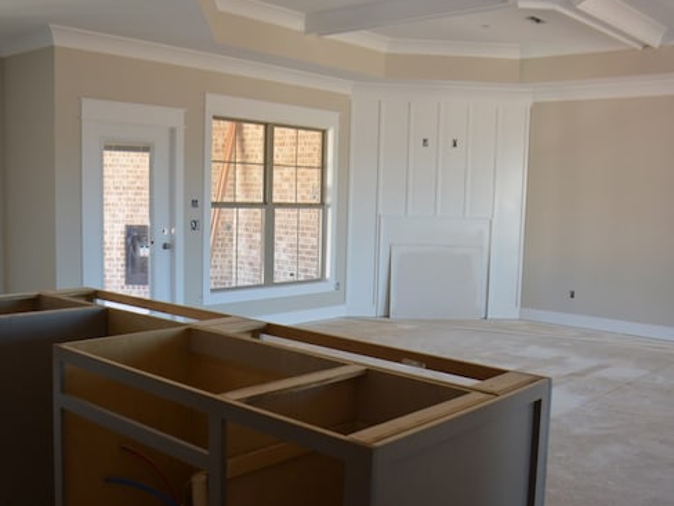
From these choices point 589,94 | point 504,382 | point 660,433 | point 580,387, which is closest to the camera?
point 504,382

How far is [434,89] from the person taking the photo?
26.4 feet

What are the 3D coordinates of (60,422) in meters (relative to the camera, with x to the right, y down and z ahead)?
(-0.99, 0.60, 2.42)

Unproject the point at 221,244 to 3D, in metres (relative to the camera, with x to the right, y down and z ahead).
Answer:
(-1.17, -0.09, 6.88)

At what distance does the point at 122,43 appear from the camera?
573 centimetres

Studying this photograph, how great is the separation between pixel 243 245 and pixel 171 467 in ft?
14.5

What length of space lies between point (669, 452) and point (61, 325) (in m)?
3.50

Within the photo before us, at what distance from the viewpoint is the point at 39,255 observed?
5.69m

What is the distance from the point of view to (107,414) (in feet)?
7.20

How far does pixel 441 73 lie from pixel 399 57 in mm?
511

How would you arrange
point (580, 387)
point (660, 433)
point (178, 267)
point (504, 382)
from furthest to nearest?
1. point (178, 267)
2. point (580, 387)
3. point (660, 433)
4. point (504, 382)

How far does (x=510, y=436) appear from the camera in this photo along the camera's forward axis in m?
2.04

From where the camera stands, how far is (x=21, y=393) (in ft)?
9.65

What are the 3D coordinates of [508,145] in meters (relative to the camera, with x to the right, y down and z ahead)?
(2.07, -1.29, 8.24)

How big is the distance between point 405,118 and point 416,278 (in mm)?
1923

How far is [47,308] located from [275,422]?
7.43 ft

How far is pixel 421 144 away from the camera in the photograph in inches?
321

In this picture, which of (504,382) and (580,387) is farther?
(580,387)

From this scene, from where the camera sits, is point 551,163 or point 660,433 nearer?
point 660,433

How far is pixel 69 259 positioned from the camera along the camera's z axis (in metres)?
5.62

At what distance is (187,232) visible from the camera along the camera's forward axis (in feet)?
21.1

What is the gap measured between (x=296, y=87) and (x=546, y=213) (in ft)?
11.1
